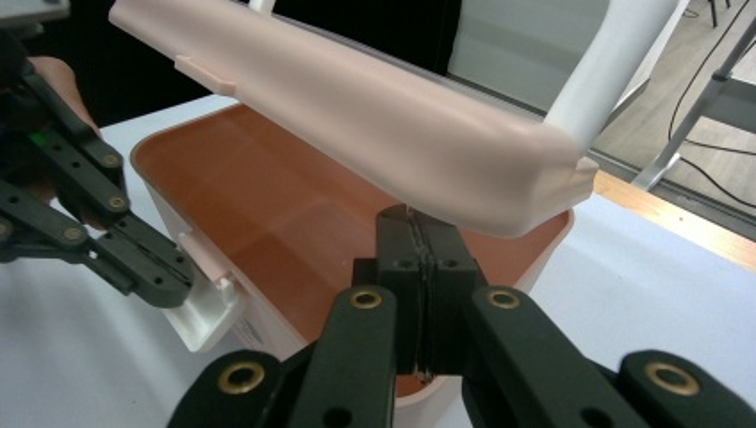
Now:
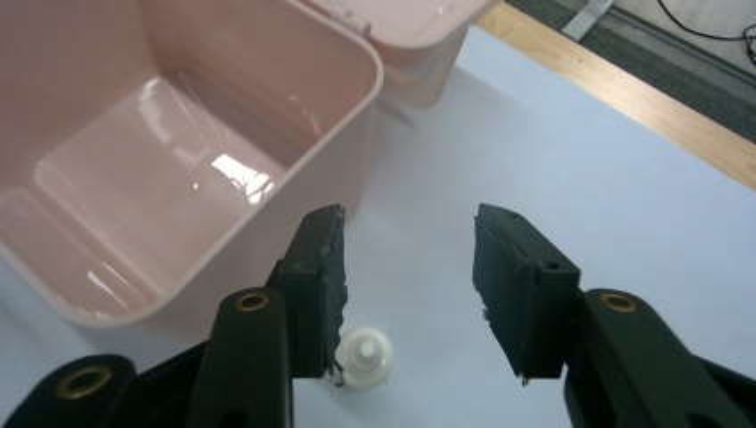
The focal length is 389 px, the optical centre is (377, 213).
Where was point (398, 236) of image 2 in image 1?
hidden
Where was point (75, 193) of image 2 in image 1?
hidden
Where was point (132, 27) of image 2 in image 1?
[307, 167]
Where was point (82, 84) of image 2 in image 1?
[261, 208]
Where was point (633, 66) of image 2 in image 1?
hidden
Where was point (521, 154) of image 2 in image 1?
[651, 299]
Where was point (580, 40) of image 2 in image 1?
hidden
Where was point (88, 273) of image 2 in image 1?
hidden
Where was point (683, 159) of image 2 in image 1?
out of view
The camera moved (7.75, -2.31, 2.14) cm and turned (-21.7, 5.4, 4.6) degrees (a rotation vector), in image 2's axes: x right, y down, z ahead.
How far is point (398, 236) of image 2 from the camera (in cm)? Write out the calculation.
In image 1: hidden, so can't triangulate
Estimated depth ≈ 27.8 cm
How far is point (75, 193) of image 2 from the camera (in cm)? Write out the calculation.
In image 1: hidden, so can't triangulate
Estimated depth ≈ 27.2 cm
